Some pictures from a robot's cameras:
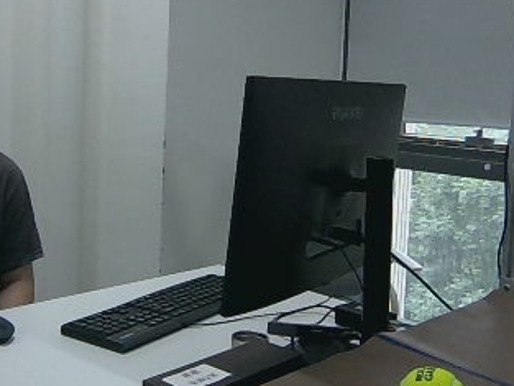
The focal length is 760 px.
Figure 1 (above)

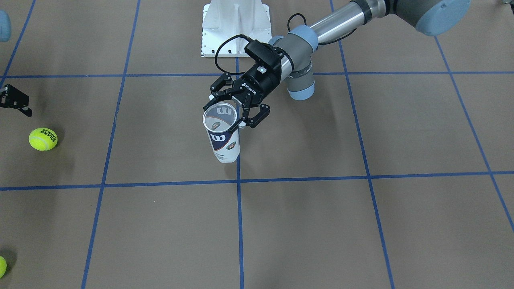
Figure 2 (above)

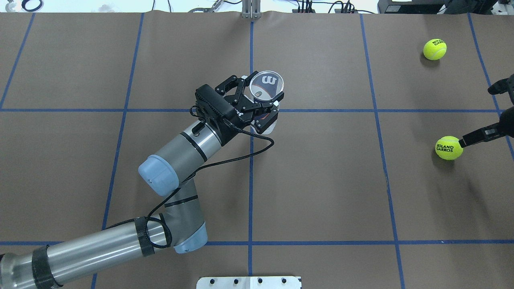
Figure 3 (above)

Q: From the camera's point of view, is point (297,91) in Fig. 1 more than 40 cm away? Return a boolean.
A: true
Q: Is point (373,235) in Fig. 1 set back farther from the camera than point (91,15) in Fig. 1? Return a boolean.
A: false
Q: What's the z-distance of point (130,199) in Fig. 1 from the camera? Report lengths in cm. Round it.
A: 237
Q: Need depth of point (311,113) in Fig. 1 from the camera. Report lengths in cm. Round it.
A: 107
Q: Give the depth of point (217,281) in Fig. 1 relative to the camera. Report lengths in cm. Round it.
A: 157
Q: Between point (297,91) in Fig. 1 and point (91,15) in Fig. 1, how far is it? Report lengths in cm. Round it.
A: 155
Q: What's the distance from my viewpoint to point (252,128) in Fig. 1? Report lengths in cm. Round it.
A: 95
